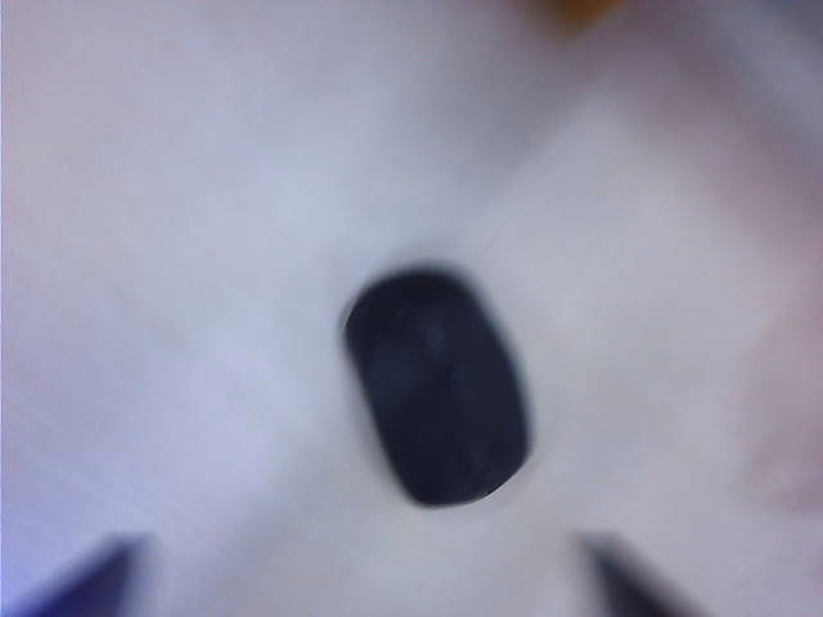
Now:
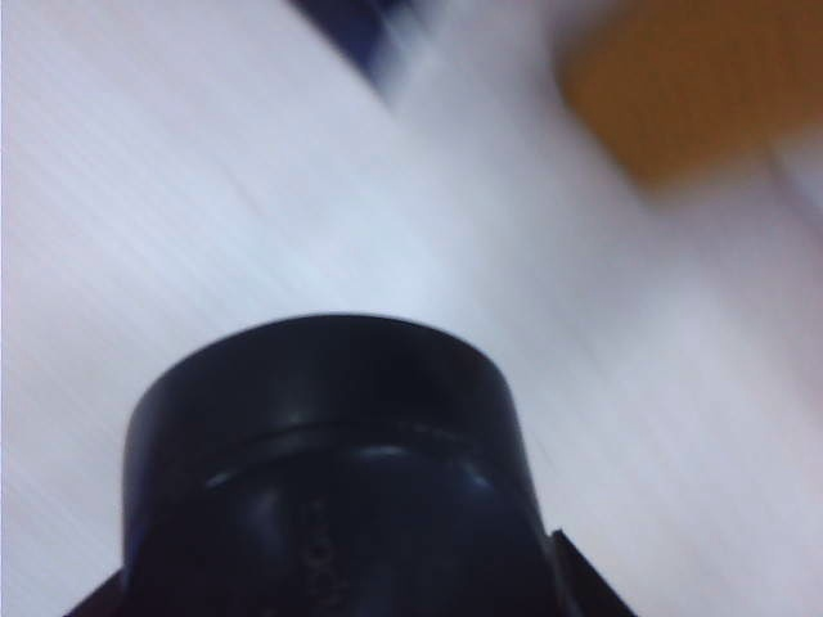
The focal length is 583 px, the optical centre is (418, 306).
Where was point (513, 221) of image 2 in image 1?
[448, 20]
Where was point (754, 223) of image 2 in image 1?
[660, 24]
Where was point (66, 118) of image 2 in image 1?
out of view
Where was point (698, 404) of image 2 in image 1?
[614, 187]
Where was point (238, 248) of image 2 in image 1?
[197, 43]
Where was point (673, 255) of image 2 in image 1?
[590, 53]
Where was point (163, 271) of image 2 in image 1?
[131, 65]
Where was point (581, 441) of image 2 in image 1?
[515, 220]
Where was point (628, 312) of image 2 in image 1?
[552, 106]
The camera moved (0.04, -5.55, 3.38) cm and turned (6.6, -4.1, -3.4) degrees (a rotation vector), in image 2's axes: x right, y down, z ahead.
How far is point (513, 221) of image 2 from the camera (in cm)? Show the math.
In image 1: (448, 20)
Lens distortion: small
Without the rotation = (448, 20) rotated by (-6.6, 4.1, 3.4) degrees = (502, 101)
Disparity in y = 101 - 221 = -120 px
Pixels from centre = 101 - 306 = -205 px
Depth = (focal length × move down - pixels from centre × move ahead) / disparity = (583 × (-5.55) - (-205) × 3.38) / (-120) = (-3235.65 - (-692.9)) / (-120) = -2542.75 / (-120) = 21.2 cm
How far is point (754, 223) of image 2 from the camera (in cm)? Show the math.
In image 1: (660, 24)
Lens distortion: small
Without the rotation = (660, 24) rotated by (-6.6, 4.1, 3.4) degrees = (712, 111)
Disparity in y = 111 - 223 = -112 px
Pixels from centre = 111 - 306 = -195 px
Depth = (focal length × move down - pixels from centre × move ahead) / disparity = (583 × (-5.55) - (-195) × 3.38) / (-112) = (-3235.65 - (-659.1)) / (-112) = -2576.55 / (-112) = 23.0 cm
